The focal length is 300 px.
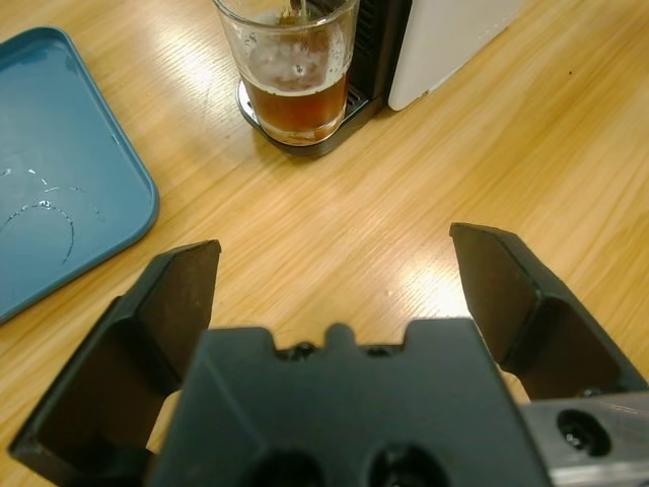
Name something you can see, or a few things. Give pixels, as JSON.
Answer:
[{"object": "clear glass", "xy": [289, 66]}]

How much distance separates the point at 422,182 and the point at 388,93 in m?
0.073

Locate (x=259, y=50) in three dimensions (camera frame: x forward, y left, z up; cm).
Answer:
(14.6, 3.5, 10.3)

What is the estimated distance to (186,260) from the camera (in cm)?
9.5

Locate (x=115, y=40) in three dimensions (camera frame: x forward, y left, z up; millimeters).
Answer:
(263, 194, 199)

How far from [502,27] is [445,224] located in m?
0.205

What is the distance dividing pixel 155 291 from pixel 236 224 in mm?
147

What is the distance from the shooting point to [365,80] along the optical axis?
214 mm

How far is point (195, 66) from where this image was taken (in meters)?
0.257

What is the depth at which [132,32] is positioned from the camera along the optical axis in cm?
26.5

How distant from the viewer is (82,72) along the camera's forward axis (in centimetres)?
24.6

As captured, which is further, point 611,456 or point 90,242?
point 90,242

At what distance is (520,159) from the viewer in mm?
243

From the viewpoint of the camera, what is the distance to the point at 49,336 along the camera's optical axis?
19.3 cm

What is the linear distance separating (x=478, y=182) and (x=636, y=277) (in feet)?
0.444

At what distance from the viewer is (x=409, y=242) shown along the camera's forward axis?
0.723ft

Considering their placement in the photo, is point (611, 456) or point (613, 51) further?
point (613, 51)

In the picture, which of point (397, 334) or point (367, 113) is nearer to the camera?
point (397, 334)
